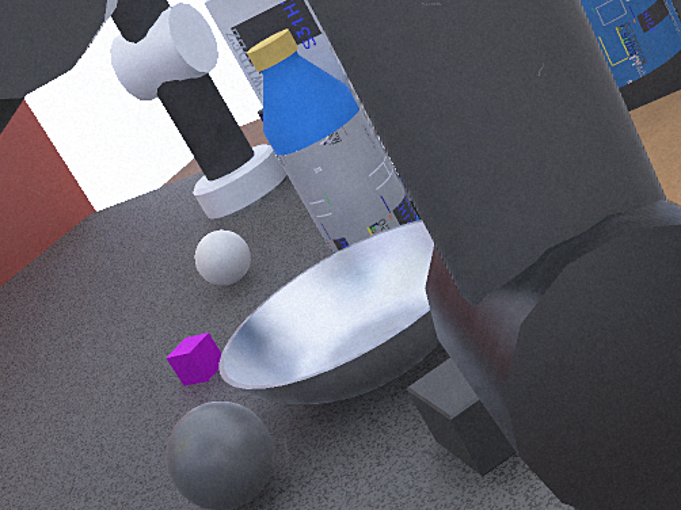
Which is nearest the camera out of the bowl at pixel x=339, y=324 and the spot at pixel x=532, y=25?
spot at pixel x=532, y=25
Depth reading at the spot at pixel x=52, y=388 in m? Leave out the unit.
0.849
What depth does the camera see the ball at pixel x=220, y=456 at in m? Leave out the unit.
0.504
